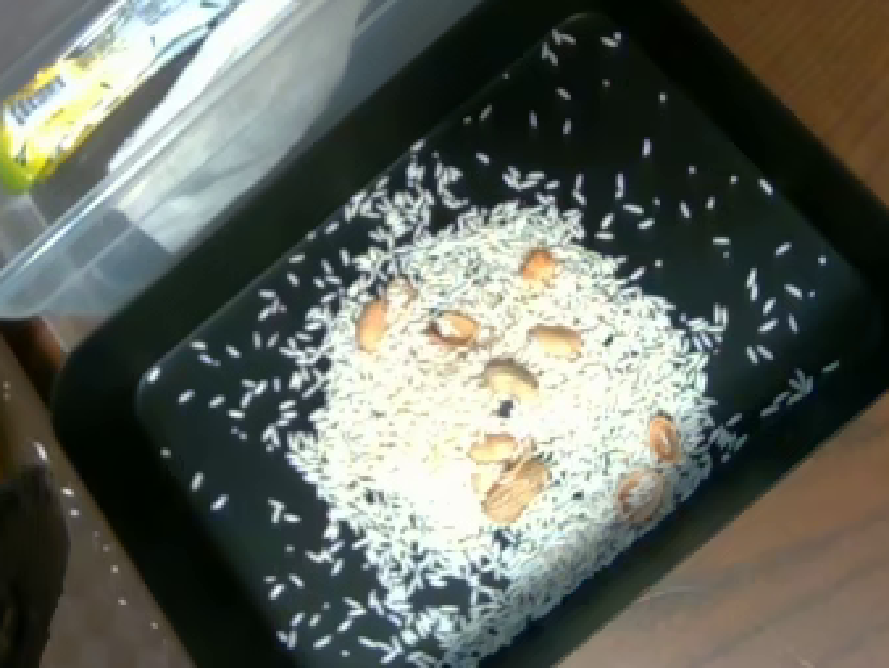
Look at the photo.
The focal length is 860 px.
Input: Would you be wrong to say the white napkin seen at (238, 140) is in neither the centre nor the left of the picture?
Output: Yes
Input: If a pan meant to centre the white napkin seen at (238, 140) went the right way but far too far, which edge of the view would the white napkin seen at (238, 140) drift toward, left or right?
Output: Right
